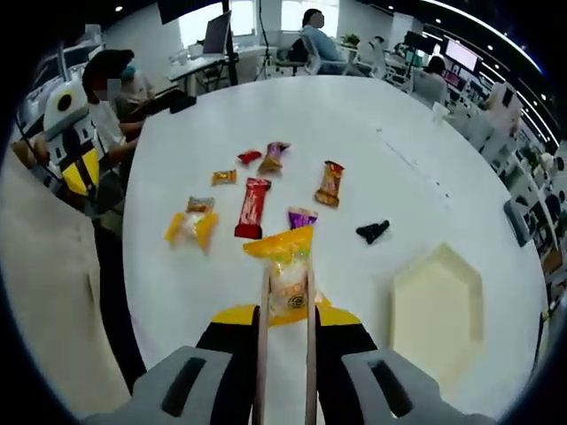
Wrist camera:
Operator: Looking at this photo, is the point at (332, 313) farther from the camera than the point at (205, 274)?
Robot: no
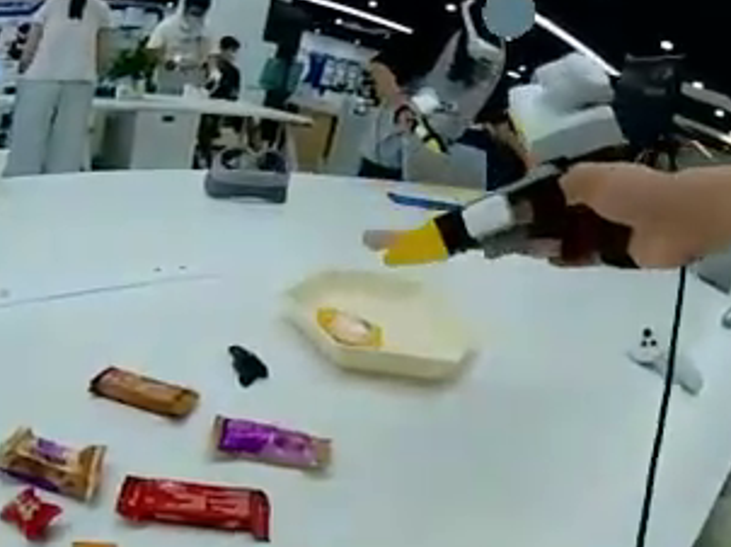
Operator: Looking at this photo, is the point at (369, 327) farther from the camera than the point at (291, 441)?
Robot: yes
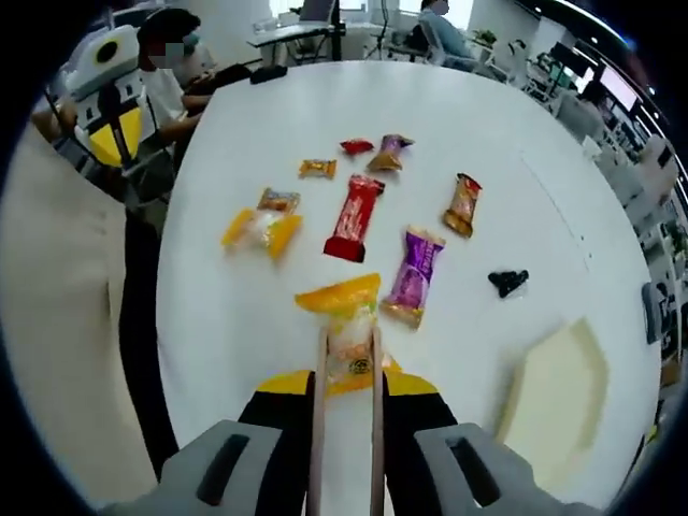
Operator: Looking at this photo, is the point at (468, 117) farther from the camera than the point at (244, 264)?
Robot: yes
